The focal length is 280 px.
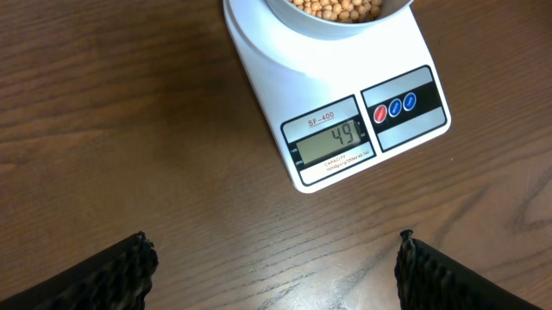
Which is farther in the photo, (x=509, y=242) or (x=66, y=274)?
(x=509, y=242)

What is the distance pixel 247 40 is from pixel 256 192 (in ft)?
0.392

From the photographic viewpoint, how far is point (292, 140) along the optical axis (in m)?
0.222

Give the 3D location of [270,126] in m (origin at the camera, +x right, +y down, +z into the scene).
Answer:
(-0.006, -0.023, 0.221)

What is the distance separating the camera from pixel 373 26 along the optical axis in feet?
0.550

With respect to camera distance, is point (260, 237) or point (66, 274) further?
point (260, 237)

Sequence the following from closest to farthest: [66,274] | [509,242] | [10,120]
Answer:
[66,274] < [10,120] < [509,242]

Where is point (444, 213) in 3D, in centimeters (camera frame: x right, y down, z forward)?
(15.3, 5.4, 25.5)

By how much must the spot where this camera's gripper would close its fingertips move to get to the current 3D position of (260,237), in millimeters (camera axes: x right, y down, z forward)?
(-14, 35, 140)

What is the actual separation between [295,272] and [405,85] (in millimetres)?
184

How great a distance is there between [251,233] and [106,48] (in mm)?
196

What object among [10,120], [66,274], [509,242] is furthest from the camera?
[509,242]

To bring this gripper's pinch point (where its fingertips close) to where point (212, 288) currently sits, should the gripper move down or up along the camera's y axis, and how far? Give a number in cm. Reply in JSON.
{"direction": "down", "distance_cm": 7.6}

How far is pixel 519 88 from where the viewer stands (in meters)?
0.272

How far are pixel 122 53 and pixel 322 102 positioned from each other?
17.1 centimetres

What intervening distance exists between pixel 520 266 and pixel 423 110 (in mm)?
177

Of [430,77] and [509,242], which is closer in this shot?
[430,77]

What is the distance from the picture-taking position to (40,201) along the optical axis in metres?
0.217

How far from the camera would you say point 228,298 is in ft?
0.752

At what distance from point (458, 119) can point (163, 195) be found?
0.902 feet

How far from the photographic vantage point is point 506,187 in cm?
26.4

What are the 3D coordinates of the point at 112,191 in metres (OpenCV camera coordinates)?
(-0.133, 0.029, 0.224)

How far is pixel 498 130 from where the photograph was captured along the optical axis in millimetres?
267

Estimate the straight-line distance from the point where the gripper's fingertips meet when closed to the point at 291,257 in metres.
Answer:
0.152

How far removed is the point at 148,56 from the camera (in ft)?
0.767

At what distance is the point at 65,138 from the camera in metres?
0.222

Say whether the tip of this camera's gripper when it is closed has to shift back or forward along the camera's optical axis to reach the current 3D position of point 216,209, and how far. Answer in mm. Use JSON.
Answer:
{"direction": "forward", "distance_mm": 137}
